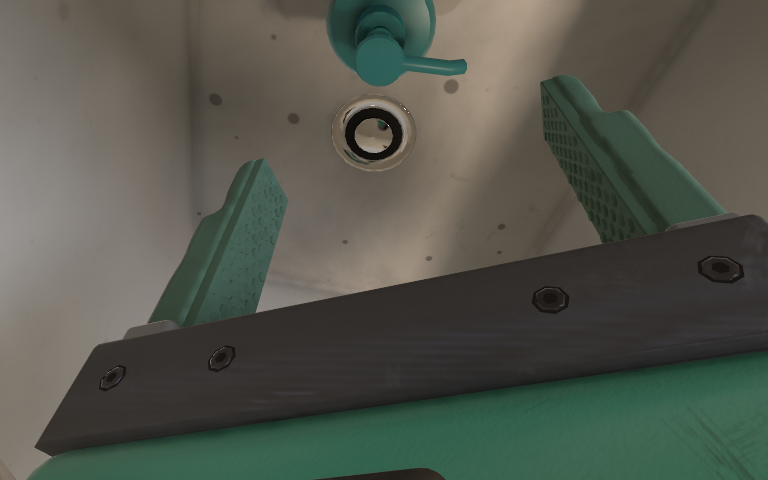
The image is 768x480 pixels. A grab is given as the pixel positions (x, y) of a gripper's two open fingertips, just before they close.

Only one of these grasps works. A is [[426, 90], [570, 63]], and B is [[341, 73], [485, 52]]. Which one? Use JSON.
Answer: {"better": "B", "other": "slips"}

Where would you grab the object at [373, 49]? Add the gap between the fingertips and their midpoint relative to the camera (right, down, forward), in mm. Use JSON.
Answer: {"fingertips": [[402, 0], [408, 74]], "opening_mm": 39, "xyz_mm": [12, -111, 240]}

